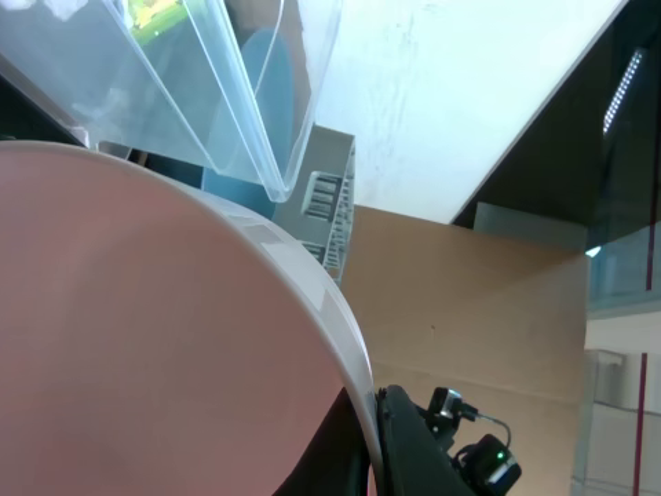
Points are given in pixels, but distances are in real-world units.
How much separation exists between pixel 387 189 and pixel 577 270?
0.59m

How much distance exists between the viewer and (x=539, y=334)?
114.8cm

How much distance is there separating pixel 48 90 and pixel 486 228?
1.14 metres

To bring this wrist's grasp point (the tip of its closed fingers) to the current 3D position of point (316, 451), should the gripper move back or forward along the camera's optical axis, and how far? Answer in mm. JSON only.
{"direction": "back", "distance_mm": 29}

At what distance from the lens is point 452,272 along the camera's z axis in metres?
1.20

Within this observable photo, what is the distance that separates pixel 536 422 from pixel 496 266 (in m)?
0.41

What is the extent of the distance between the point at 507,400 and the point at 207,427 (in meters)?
1.14

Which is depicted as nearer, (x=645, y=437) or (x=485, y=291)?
(x=485, y=291)

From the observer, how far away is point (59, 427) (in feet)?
0.47

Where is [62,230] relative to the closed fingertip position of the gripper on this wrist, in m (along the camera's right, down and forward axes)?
(-0.075, -0.038, 0.025)

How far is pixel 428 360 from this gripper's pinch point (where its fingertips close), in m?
1.12

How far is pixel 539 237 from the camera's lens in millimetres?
1183

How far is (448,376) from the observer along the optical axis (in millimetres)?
1138

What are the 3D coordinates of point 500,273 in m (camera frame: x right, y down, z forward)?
(0.467, 0.070, 1.191)

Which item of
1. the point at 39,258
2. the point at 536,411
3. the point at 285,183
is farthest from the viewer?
the point at 536,411

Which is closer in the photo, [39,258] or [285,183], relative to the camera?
[39,258]

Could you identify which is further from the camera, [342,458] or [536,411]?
[536,411]

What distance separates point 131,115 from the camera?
0.677 ft

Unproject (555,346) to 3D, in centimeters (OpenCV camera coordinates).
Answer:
(59.9, 26.2, 113.8)

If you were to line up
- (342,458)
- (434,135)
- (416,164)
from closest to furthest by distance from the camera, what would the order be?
(342,458) → (434,135) → (416,164)

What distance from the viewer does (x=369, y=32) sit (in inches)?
22.67

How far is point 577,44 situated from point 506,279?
2.536 ft

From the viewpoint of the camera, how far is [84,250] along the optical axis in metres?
0.12

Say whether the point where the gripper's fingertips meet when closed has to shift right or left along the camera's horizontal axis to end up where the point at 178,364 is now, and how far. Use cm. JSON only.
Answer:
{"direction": "left", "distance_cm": 5.3}

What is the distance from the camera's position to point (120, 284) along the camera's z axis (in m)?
0.13

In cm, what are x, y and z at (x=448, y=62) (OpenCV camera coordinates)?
(16.1, -25.3, 59.8)

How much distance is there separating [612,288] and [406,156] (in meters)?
0.95
